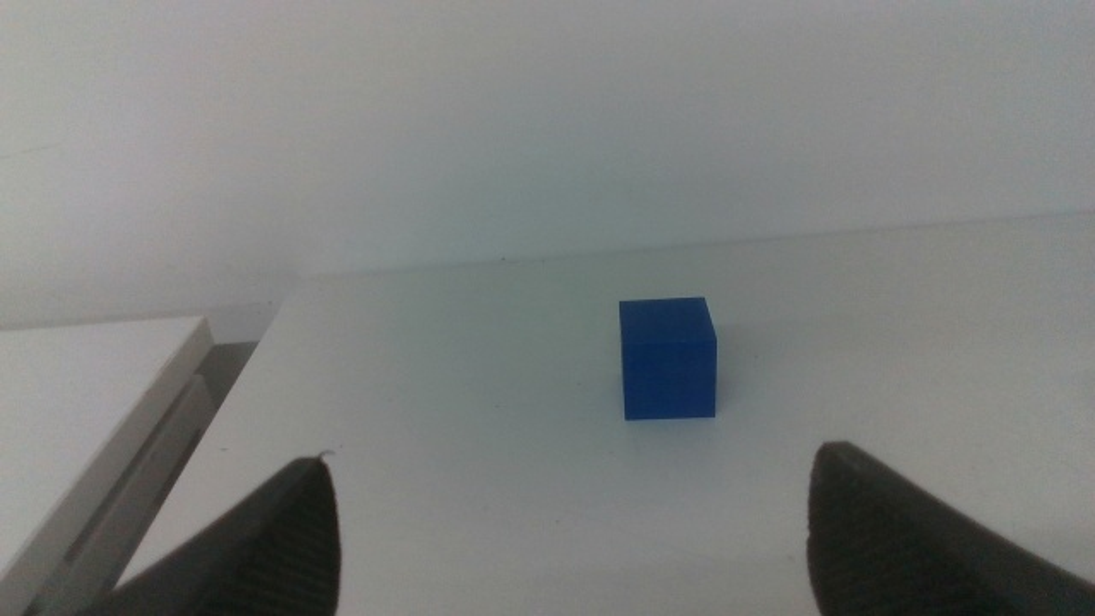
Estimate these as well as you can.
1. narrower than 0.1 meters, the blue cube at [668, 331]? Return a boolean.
true
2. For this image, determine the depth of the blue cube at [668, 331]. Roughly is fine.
~41 centimeters
